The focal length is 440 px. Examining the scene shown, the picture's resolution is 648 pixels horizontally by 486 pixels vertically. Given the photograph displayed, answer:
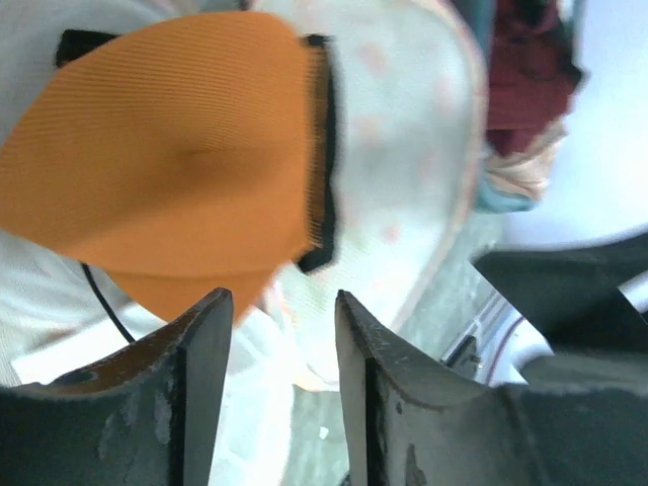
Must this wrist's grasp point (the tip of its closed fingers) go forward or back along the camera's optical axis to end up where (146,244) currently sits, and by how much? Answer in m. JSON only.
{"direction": "forward", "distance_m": 0.044}

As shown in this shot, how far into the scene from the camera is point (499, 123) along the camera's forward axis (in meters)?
0.390

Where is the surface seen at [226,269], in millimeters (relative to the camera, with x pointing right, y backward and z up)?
(-50, -220, -14)

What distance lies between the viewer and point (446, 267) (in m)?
0.527

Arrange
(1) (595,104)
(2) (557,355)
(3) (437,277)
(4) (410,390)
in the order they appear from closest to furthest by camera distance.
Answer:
(4) (410,390), (2) (557,355), (3) (437,277), (1) (595,104)

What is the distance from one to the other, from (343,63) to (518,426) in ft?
0.842

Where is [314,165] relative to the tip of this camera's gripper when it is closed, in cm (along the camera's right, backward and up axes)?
(0.9, -6.3, 5.6)

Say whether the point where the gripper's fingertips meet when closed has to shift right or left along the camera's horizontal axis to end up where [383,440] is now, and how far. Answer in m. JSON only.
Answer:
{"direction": "right", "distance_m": 0.026}

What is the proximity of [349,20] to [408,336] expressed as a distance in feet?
1.071

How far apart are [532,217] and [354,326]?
63.3cm

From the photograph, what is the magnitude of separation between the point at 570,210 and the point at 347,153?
485 mm

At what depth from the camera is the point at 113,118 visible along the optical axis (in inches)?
6.32

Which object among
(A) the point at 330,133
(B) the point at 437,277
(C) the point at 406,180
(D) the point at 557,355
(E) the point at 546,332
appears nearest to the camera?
(D) the point at 557,355

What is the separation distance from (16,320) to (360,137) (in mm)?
209

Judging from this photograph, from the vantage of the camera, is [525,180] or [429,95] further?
[525,180]

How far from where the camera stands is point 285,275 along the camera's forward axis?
11.80 inches

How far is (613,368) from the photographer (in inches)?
6.89

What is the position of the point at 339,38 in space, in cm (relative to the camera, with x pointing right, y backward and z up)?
(0.9, -26.3, 12.3)

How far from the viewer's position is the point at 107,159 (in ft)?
0.548

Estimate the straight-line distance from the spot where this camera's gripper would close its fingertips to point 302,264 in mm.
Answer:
116

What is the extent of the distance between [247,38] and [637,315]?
0.808 feet

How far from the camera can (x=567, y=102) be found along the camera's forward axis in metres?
0.410

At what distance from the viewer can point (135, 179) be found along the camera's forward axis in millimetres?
178

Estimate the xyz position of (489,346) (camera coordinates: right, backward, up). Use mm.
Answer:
(251, -676, -158)

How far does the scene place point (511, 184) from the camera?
1.438 feet

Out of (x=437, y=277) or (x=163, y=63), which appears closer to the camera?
(x=163, y=63)

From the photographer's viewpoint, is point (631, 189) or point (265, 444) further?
point (631, 189)
